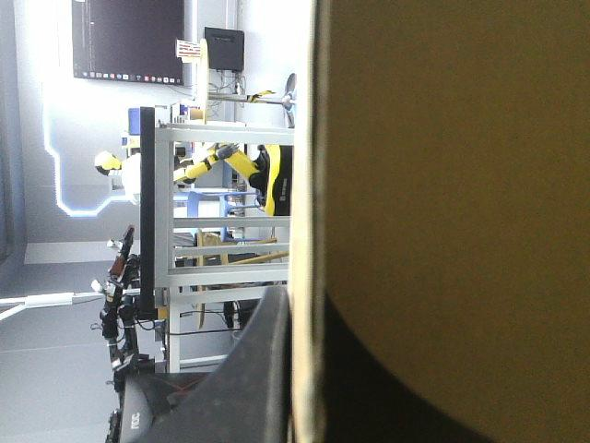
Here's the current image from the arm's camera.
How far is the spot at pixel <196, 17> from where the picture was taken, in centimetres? 536.6 centimetres
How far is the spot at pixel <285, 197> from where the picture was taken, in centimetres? 337.6 centimetres
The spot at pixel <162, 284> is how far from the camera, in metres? 1.848 metres
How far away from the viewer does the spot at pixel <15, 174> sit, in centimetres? 512.6 centimetres
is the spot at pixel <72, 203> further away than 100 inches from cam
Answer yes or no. yes
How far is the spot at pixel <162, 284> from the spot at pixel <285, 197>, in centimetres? 163.9 centimetres
